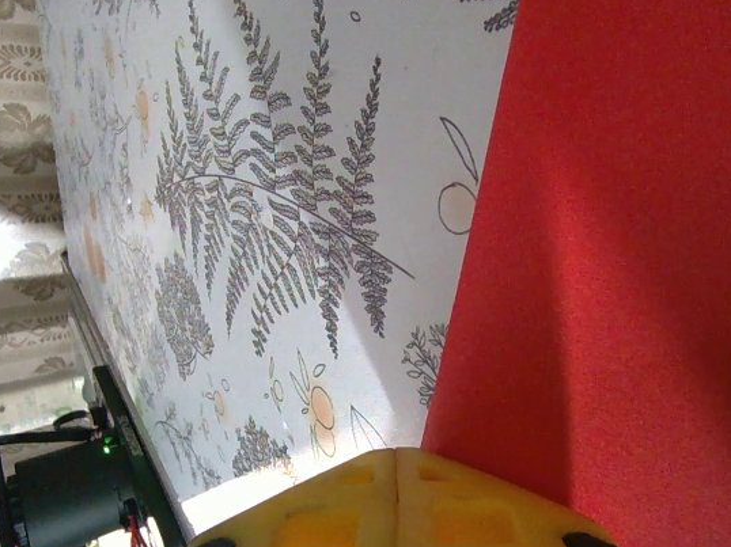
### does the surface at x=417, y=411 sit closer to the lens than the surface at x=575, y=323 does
no

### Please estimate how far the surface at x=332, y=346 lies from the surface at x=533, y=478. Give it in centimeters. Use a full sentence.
From the surface at x=332, y=346 to the surface at x=533, y=478 it is 5.6 centimetres.

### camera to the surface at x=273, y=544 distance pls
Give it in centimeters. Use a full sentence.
The surface at x=273, y=544 has a depth from the camera of 6.6 centimetres.

